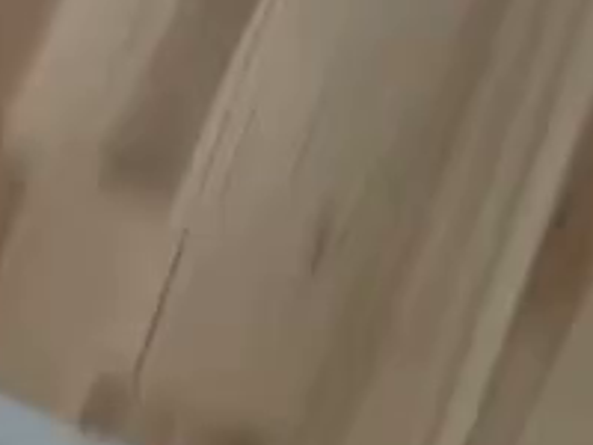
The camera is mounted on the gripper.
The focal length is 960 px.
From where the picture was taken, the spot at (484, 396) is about 24.7 cm away.
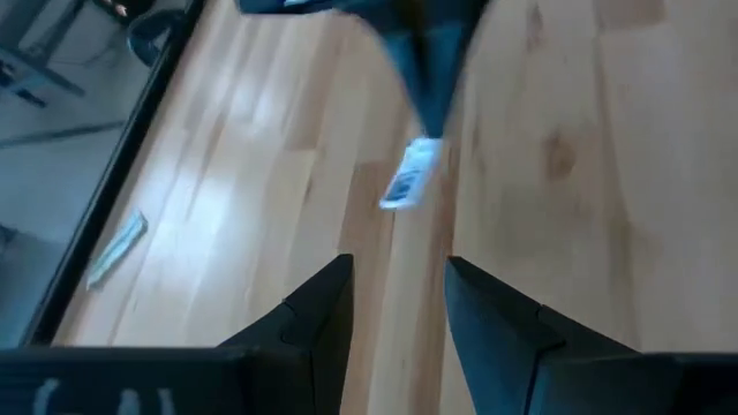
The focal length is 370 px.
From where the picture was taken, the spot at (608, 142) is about 23.2 cm away.
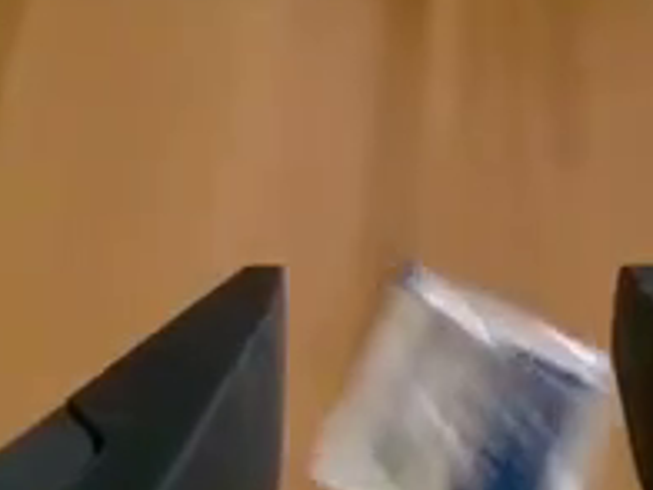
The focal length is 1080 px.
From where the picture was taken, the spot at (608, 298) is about 23.7 cm away.
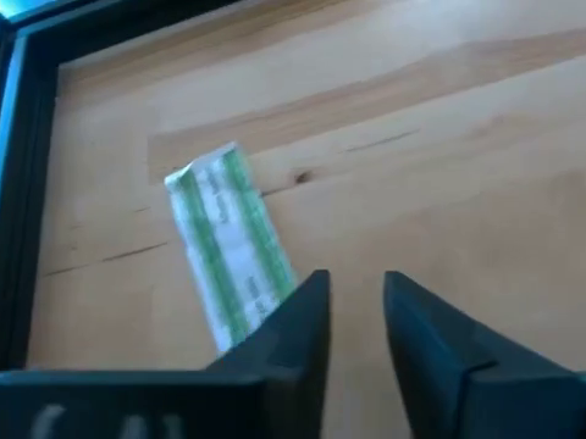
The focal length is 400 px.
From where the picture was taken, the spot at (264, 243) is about 14.6 cm away.
